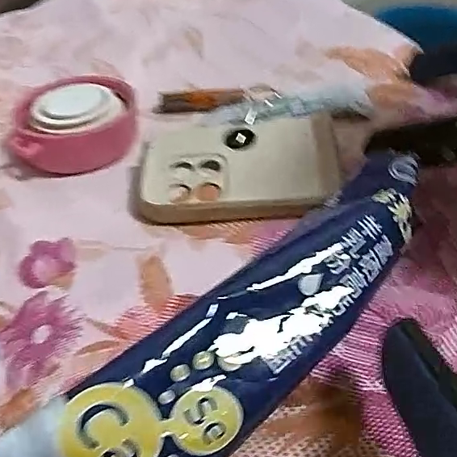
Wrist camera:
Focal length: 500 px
Looking at the image, the long dark blue snack wrapper seen at <115, 453> is positioned relative to the cream phone case seen at <276, 169> in this vertical direction: down.
direction to move the long dark blue snack wrapper seen at <115, 453> to reach the blue bucket seen at <433, 27>, left or right: right
If the robot picked up the long dark blue snack wrapper seen at <115, 453>, it would carry it to the cream phone case seen at <276, 169> by moving it to the right in the frame.
the depth move for the long dark blue snack wrapper seen at <115, 453> to reach the blue bucket seen at <433, 27>, relative to the camera, is farther
The way the blue bucket seen at <433, 27> must go, vertically in the frame, to land at the long dark blue snack wrapper seen at <115, 453> is down.
